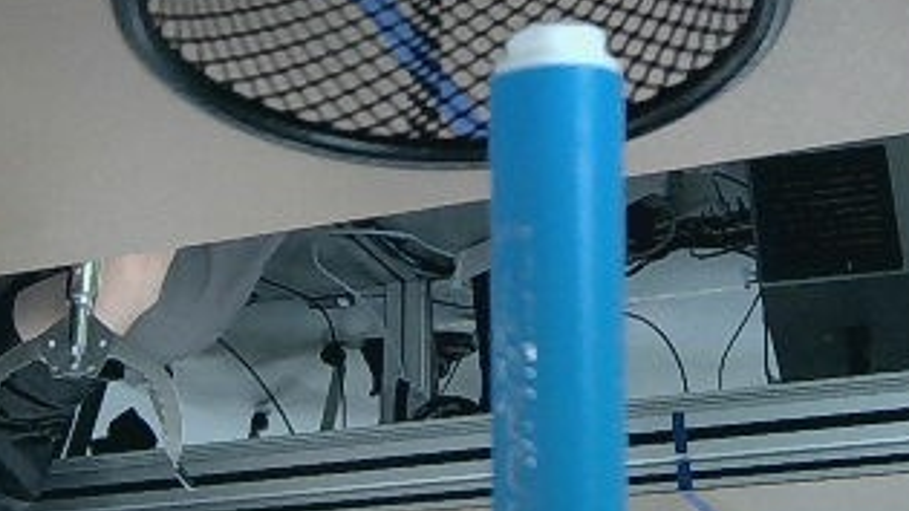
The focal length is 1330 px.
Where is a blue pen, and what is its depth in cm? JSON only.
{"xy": [561, 477], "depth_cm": 13.2}
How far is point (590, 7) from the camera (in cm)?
22.2
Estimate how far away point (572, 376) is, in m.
0.131
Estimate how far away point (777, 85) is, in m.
0.395
